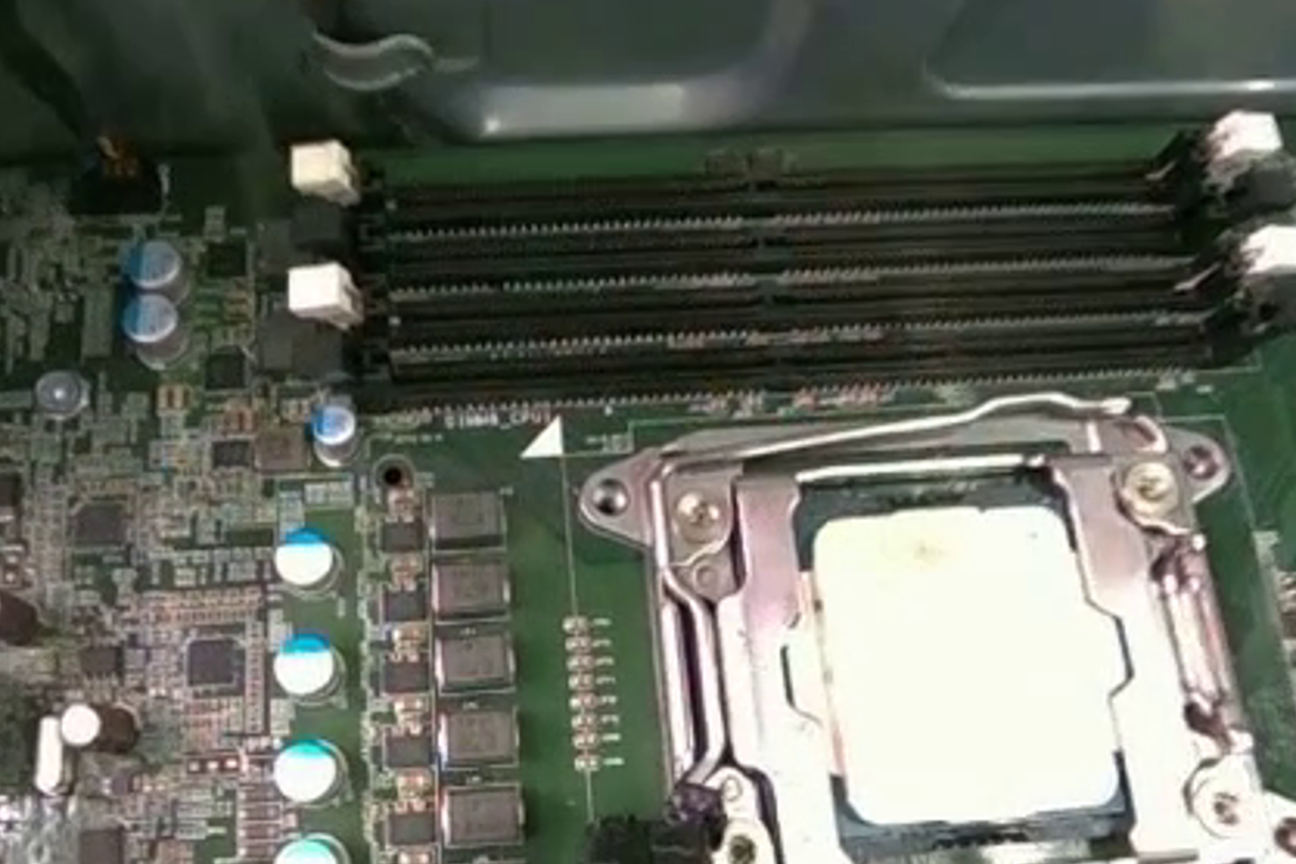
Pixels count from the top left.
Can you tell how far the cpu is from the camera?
Approx. 0.176 m.
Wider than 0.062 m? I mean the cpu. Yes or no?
No.
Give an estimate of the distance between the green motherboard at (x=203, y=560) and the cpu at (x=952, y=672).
Approx. 0.110 m.
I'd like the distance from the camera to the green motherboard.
Approx. 0.182 m.
